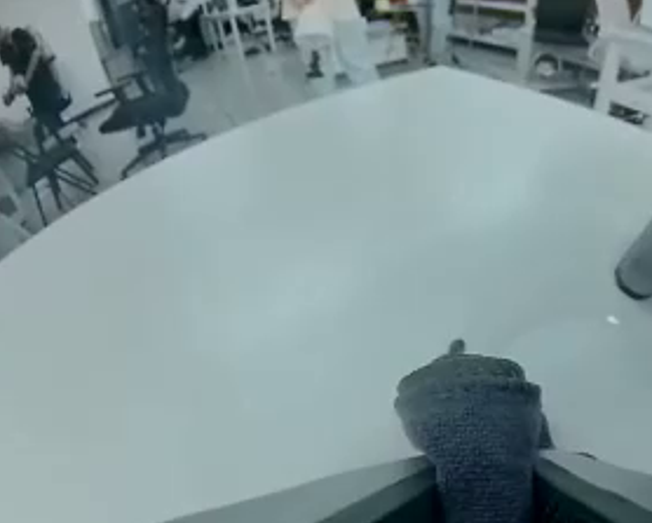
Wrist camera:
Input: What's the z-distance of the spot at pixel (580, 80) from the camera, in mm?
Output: About 2614 mm
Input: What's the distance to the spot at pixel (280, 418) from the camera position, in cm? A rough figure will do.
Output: About 18 cm
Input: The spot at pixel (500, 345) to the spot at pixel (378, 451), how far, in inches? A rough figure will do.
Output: About 3 in
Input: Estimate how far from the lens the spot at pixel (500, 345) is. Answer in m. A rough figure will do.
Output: About 0.17 m
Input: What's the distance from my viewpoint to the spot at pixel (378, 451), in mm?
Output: About 151 mm
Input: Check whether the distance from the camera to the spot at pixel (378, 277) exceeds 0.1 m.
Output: Yep
